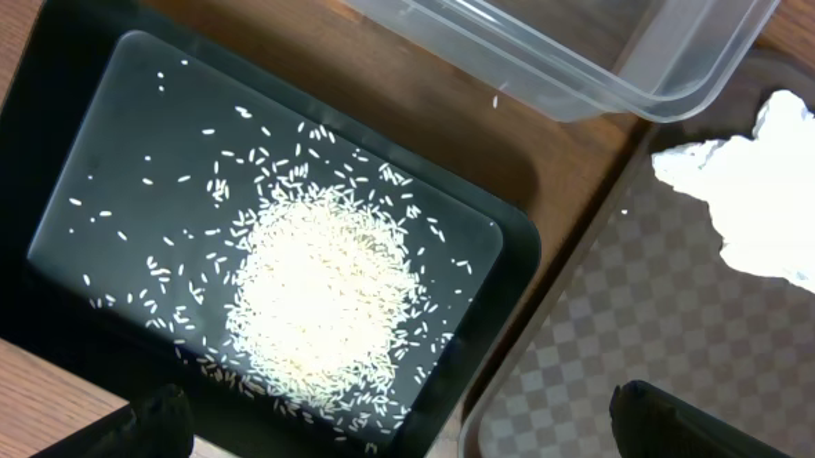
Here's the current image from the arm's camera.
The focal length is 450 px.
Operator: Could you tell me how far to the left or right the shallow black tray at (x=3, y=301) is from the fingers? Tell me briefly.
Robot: Best guess: 8.7 inches left.
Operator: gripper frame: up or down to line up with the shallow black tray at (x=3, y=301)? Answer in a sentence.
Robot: It's down.
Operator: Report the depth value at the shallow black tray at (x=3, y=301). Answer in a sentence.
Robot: That's 9.8 inches.
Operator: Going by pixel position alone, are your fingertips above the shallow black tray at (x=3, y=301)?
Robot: No.
